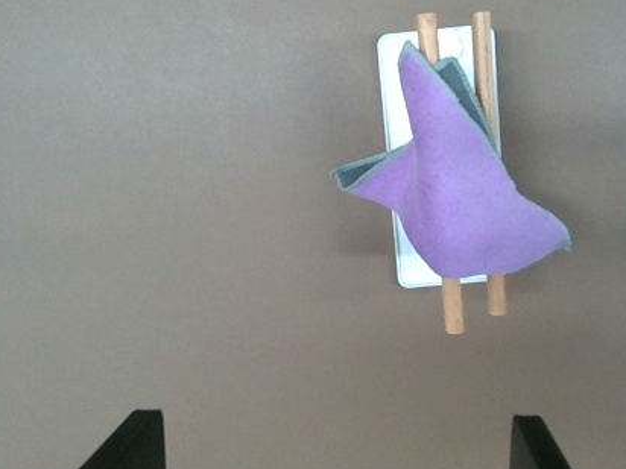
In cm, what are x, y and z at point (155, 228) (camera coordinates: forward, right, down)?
(59.8, -15.3, -0.6)

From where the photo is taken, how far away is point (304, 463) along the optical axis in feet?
2.100

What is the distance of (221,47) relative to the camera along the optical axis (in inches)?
21.72

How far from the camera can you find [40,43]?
1.868 feet

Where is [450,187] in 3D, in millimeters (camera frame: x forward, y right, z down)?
(422, 101, -34)

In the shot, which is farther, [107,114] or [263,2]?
[107,114]

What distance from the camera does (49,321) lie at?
2.076ft

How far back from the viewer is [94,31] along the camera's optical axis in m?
0.561

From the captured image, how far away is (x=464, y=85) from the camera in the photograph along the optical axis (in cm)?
41.7

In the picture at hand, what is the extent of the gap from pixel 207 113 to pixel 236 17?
0.301ft

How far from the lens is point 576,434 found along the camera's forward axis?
599 mm

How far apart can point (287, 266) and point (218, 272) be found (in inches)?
2.77

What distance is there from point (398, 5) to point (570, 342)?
1.222ft

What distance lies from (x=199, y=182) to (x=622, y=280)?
1.403 ft

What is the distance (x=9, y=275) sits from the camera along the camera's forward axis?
0.626 metres

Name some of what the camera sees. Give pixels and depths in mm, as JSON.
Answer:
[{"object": "towel", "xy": [458, 196], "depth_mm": 425}]

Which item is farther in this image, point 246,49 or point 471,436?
point 471,436
